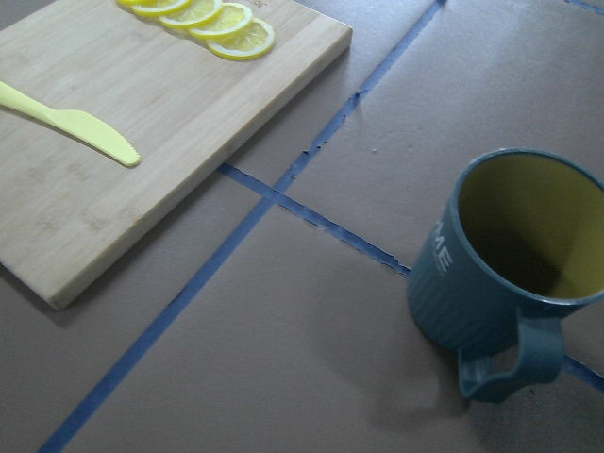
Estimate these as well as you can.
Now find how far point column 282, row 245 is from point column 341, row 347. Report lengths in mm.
77
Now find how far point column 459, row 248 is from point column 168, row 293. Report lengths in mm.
173
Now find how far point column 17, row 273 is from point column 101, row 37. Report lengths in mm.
222
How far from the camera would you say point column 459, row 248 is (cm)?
19.6
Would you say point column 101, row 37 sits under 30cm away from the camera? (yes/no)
no
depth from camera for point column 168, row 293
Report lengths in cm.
27.1
